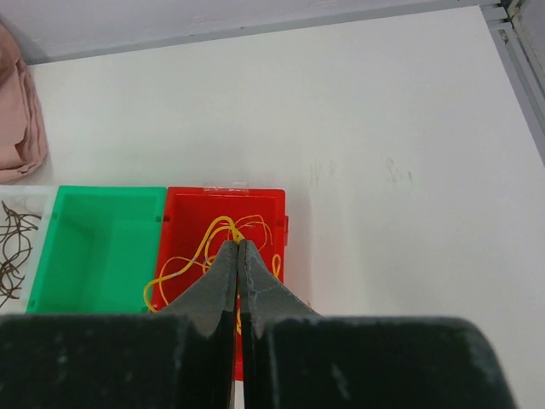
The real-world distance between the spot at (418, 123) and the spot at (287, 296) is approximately 445 mm.
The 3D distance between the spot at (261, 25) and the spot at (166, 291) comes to 426 mm.
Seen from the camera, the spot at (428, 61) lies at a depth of 513 mm.
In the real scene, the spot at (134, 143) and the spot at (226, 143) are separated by 126 mm, point to point.
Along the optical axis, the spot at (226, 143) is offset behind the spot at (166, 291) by 142 mm.
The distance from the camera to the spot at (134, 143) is 482 mm.
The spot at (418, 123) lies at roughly 477 mm from the camera.
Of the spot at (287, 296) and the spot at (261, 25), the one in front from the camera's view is the spot at (287, 296).
